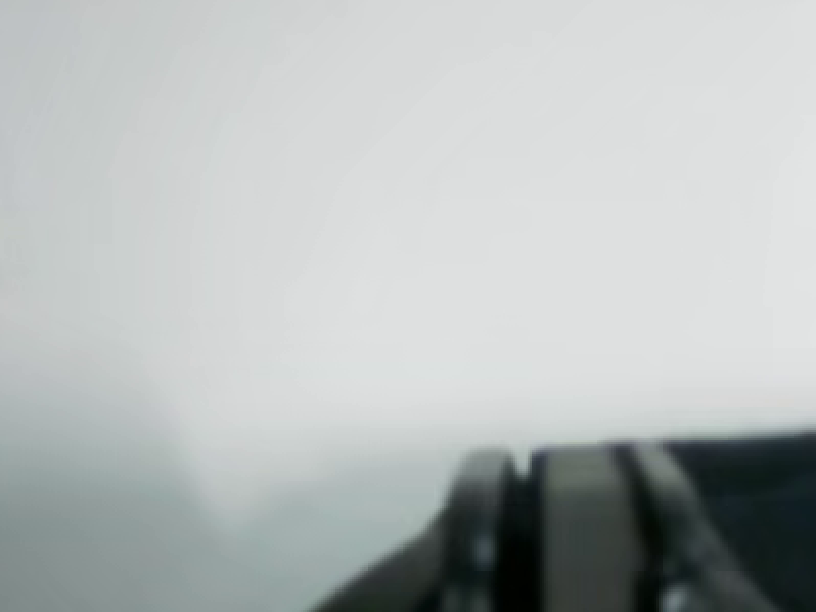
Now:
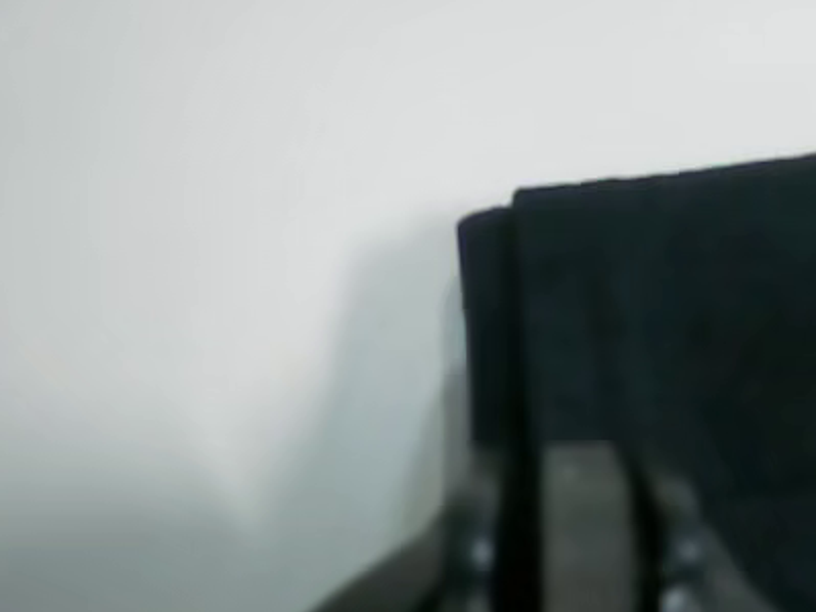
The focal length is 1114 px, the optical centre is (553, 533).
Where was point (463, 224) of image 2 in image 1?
hidden
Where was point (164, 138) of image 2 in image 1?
[172, 443]
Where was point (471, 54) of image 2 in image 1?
[491, 404]
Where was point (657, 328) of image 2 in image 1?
out of view
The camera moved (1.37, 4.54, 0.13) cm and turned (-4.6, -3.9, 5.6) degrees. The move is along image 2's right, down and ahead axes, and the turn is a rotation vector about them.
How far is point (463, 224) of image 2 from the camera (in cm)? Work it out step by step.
Same point in image 1: hidden, so can't triangulate
Estimated depth ≈ 18.7 cm
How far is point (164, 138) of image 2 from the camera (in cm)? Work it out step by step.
Same point in image 1: (172, 443)
Lens distortion: small
Without the rotation = (172, 443) rotated by (4.6, 3.9, -5.6) degrees = (241, 389)
Disparity in y = 389 - 138 = 251 px
Pixels from centre = 389 - 533 = -144 px
Depth = (focal length × move down - pixels from centre × move ahead) / disparity = (1114 × 4.54 - (-144) × 0.13) / 251 = (5057.56 - (-18.72)) / 251 = 5076.28 / 251 = 20.2 cm
